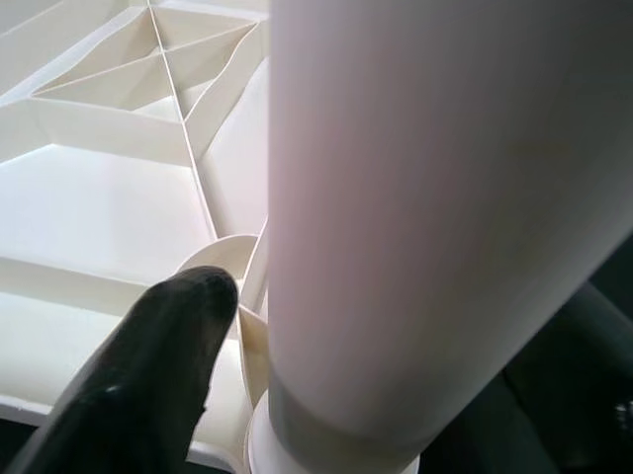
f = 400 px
**Are the camera and point x=296, y=419 separated by more than 30mm?
A: Yes B: No**
A

**how much farther is point x=594, y=340 compared to point x=405, y=46**
24mm

**If I'm looking through this camera, how far away is point x=287, y=376?
A: 182mm B: 73mm C: 115mm**
B

**How far is point x=454, y=400 from where the picture was taken?
A: 67mm B: 43mm**
A

**What's the depth to point x=297, y=324?
A: 64mm B: 110mm**
A

**What's the z-distance of point x=380, y=416 from the camera?
A: 37mm B: 119mm C: 66mm D: 214mm**
C

